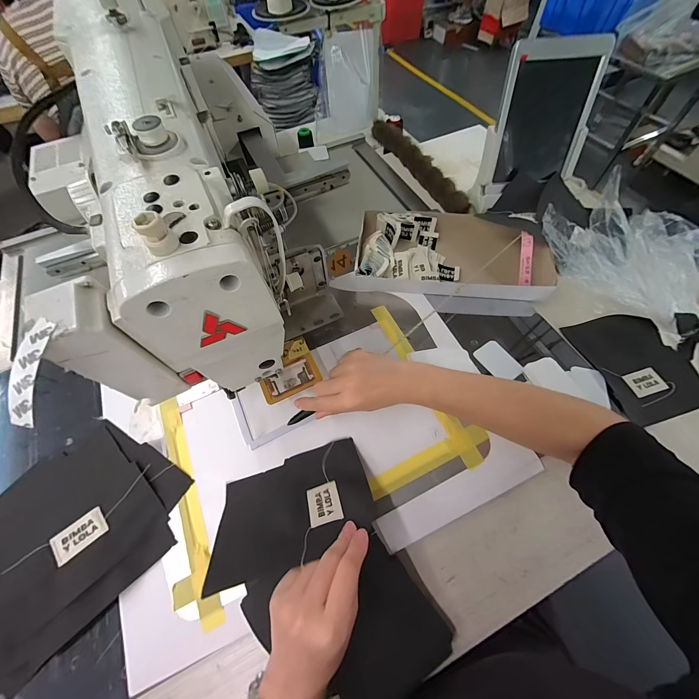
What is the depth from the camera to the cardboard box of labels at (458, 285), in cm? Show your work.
Edge pixels: (358, 242), (555, 285)
True size across the view ≈ 34.7 cm
Apparent size = √((555 − 358)² + (285 − 242)²) = 202 px
Focal length ≈ 300 px
Depth = focal length × true size / apparent size = 300 × 34.7 / 202 = 51.5 cm
